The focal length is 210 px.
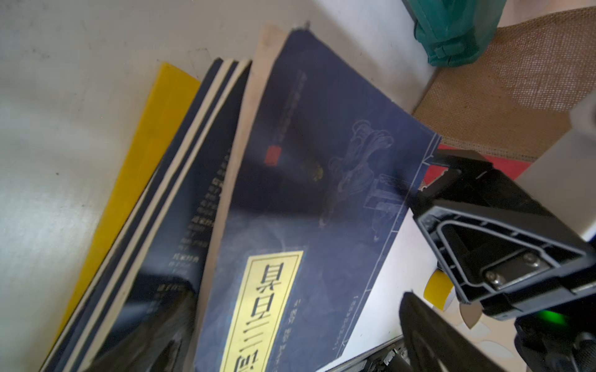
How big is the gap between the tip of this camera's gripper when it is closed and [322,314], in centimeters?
6.4

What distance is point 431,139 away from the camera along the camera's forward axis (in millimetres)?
155

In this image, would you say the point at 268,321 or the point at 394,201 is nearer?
the point at 268,321

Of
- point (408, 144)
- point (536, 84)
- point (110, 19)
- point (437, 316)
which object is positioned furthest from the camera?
point (536, 84)

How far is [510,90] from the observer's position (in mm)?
233

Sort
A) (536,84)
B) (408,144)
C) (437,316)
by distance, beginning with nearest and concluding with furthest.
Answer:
(437,316), (408,144), (536,84)

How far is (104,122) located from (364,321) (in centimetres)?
44.3

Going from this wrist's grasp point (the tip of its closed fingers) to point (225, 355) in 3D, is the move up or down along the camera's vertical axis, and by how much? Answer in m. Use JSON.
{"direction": "down", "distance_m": 0.028}

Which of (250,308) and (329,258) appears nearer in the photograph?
(250,308)

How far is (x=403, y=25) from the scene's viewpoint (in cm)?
22.1

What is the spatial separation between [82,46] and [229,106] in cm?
8.7

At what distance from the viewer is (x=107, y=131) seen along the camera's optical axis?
0.366 feet

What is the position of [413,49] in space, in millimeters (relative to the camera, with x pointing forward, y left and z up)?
(243, -136, 149)

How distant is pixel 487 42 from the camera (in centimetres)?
22.6

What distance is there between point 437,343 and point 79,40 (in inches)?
7.46

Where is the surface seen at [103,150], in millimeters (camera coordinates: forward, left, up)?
(113, 105, 18)

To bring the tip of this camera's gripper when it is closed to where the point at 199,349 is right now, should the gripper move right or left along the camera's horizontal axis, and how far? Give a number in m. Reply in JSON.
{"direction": "left", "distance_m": 0.043}

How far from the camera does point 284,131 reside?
0.271 ft

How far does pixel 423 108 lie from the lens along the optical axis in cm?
27.0

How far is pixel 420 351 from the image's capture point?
0.081m

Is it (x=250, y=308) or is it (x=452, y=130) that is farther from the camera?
(x=452, y=130)

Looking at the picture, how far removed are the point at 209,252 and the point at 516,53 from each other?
14.07 inches

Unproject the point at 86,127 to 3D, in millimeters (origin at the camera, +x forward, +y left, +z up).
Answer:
(106, 109, 28)

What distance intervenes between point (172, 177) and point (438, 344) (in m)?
0.109

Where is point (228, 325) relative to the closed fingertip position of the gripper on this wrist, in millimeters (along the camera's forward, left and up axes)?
(2, 32, -11)

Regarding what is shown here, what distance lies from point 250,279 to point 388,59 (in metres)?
0.242

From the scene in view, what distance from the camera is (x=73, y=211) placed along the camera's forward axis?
0.370 feet
